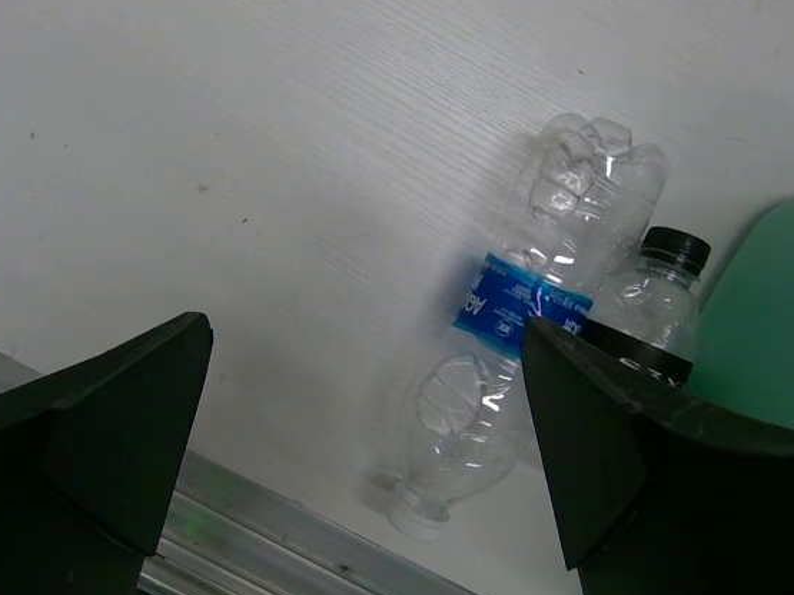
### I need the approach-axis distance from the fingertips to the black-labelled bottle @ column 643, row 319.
It's 7.2 cm.

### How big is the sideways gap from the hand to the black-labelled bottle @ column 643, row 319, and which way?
Estimate: 13.3 cm to the right.

